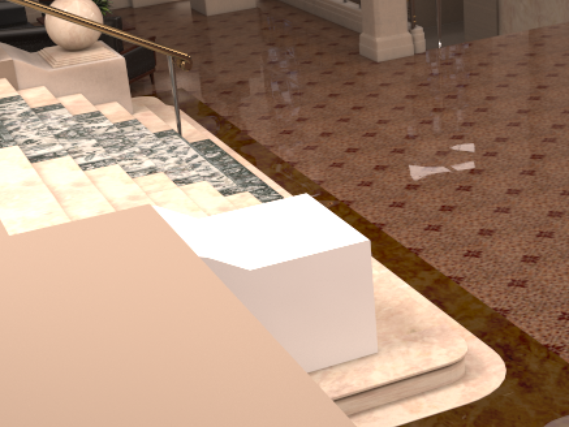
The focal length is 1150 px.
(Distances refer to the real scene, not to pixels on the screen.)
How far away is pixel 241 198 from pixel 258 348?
140 inches

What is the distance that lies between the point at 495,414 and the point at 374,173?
372cm

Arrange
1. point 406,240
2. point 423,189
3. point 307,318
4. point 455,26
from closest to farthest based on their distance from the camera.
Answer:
point 307,318 < point 406,240 < point 423,189 < point 455,26

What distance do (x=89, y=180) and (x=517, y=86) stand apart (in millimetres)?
5325

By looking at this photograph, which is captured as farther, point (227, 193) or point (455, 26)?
point (455, 26)

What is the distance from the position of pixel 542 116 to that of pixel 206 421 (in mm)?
6740

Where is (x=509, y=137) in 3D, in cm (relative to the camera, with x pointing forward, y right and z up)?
(970, 190, 64)

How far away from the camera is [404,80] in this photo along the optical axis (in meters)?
11.6

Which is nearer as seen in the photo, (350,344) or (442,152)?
(350,344)

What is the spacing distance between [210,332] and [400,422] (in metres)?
1.44

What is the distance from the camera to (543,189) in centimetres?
853

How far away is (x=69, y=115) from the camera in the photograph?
9.00 metres

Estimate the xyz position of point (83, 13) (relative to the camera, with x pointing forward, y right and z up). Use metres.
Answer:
(10.08, -1.73, 1.72)

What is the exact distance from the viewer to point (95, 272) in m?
5.46

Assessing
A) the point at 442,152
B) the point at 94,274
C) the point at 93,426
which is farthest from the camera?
the point at 442,152

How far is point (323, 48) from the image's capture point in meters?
13.2

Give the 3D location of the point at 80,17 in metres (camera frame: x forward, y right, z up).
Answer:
(9.31, -1.63, 1.56)

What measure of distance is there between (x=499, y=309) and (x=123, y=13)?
34.3ft

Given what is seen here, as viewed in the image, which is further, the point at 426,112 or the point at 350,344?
the point at 426,112

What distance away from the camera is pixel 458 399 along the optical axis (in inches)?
232

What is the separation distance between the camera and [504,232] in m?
7.86

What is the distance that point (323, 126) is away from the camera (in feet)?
34.3

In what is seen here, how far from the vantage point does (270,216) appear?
249 inches
